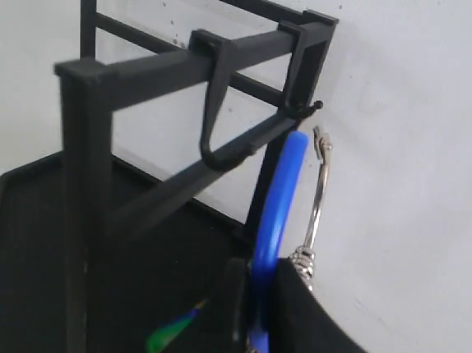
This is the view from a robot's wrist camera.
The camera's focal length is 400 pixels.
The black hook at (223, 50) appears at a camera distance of 0.165 metres.
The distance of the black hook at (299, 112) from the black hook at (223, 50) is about 0.143 metres.
